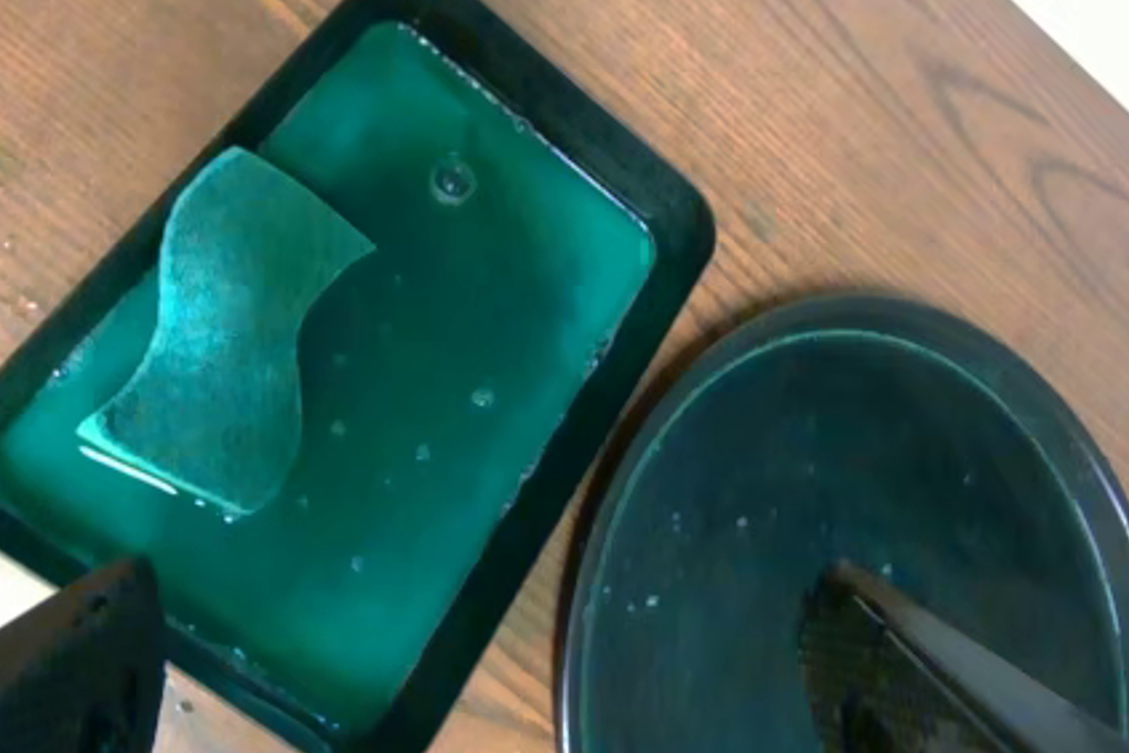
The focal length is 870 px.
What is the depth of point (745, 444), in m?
0.401
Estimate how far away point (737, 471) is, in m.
0.397
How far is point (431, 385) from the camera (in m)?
0.356
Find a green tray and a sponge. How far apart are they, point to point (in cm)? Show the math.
Green tray: pixel (366, 735), depth ≈ 31.8 cm
Sponge: pixel (196, 425), depth ≈ 29.1 cm
Gap in the image plane ≈ 13.0 cm
Depth gap = 31.8 - 29.1 = 2.7 cm
Distance = √(gap in the image plane² + depth gap²) = √(13.0² + 2.7²) = 13.3 cm
